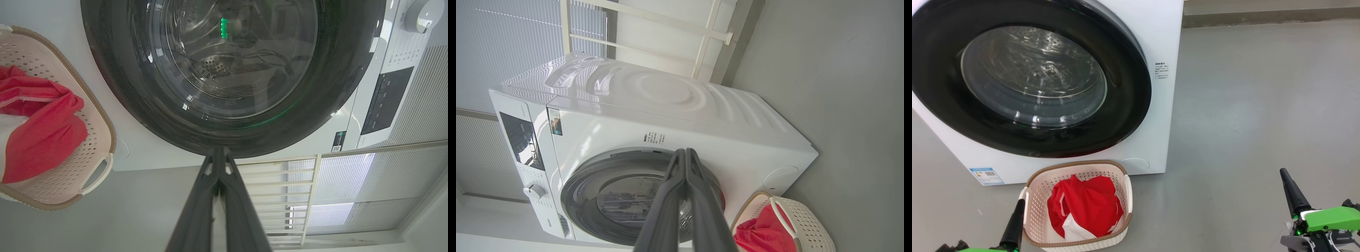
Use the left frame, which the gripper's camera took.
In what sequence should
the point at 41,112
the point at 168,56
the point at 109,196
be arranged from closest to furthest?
the point at 41,112
the point at 168,56
the point at 109,196

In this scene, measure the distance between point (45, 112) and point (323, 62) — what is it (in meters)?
0.496

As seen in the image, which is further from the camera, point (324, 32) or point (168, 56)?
point (168, 56)

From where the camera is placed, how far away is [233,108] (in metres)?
0.421

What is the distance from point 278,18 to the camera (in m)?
0.302

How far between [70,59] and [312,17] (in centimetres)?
48.2

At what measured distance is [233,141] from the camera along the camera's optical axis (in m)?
0.415

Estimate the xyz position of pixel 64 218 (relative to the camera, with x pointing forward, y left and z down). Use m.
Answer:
(0.422, 0.417, 0.217)

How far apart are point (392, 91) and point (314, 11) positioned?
261 mm

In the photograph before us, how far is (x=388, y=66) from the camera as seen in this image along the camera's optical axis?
330mm

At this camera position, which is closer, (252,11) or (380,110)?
(252,11)

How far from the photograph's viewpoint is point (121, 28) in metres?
0.281

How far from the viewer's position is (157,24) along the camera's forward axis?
326 millimetres

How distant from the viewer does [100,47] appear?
0.975ft

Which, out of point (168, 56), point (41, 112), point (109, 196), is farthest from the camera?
point (109, 196)

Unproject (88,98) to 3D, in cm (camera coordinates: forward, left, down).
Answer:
(38.7, 31.8, -8.5)

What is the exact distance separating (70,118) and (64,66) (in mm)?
123

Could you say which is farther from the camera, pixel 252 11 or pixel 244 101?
pixel 244 101

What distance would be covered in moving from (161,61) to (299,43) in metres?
0.280

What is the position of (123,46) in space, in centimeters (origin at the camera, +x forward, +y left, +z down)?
(29.7, 18.2, -15.8)

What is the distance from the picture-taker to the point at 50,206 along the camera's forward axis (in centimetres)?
27.8

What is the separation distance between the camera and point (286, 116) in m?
0.375

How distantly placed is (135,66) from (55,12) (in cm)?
17.9
